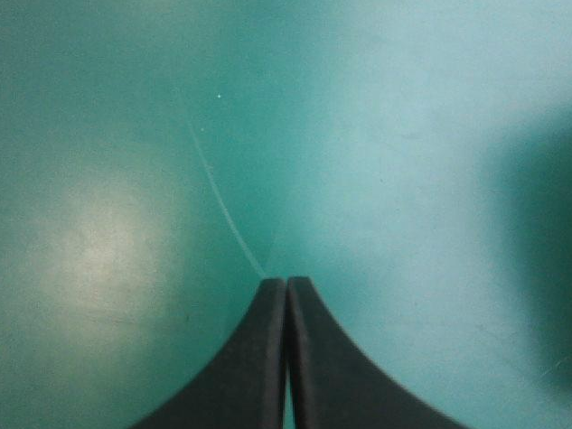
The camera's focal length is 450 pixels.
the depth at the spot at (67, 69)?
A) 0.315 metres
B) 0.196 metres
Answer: B
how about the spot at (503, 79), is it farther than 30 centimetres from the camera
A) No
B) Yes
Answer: A
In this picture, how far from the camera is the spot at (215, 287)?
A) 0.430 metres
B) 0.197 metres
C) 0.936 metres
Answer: B
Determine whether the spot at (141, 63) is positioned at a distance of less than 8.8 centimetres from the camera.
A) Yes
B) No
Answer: B
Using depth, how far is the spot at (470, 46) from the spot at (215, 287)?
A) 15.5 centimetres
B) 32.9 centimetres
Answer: A
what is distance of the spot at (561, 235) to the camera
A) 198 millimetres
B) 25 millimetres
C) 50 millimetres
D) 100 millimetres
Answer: A
